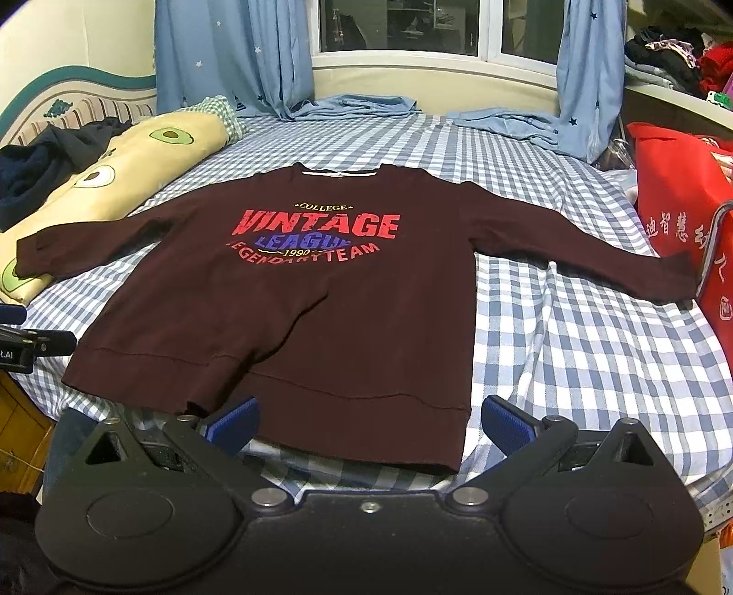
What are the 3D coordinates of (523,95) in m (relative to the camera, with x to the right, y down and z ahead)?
(0.655, -0.942, 1.135)

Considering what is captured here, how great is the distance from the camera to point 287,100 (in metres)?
1.218

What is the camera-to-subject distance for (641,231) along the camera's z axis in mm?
511

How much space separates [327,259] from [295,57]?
122.9cm

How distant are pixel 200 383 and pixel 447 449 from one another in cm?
22.0

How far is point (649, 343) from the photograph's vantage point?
1.115 ft

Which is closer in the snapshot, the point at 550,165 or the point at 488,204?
the point at 488,204

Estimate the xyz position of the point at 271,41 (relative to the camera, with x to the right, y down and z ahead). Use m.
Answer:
(-0.409, -1.139, 1.035)

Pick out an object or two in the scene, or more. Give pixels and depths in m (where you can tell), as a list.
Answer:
- maroon long-sleeved sweatshirt [321, 311]: 0.375 m
- red bag [678, 220]

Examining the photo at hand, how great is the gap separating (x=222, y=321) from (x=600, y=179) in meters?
1.013

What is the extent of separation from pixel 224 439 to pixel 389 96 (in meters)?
1.557

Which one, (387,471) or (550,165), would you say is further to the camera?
(550,165)

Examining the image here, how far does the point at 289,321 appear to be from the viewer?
1.188 ft

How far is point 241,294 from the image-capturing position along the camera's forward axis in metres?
0.399

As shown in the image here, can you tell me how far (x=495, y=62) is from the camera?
112.7 cm

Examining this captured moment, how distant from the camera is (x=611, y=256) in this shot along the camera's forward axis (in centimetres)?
46.6

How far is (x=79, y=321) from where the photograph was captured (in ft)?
1.241

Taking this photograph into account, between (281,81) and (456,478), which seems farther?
(281,81)
